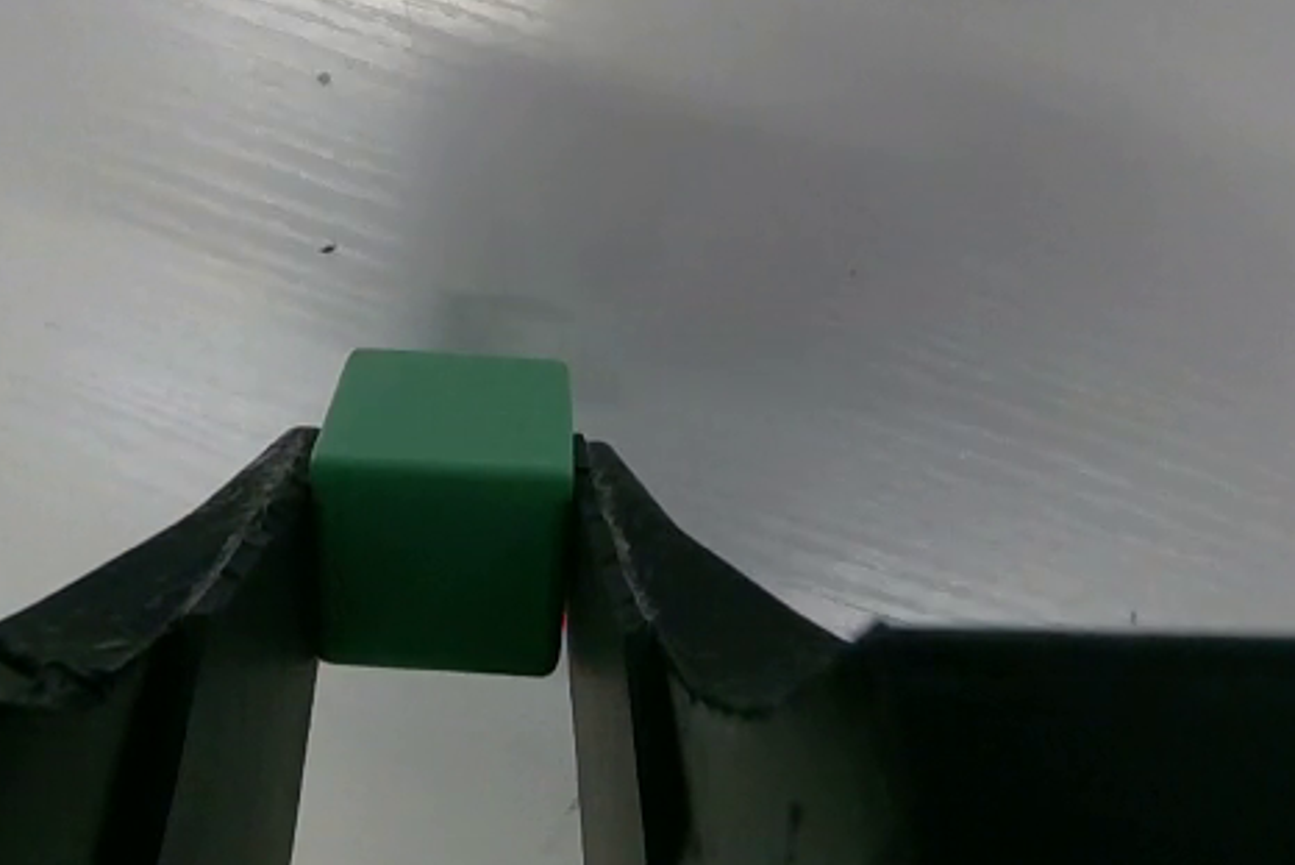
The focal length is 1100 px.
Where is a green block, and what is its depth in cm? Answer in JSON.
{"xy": [443, 463], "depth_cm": 12.4}
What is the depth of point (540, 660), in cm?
13.2
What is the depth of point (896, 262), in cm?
16.1
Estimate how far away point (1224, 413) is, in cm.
16.3
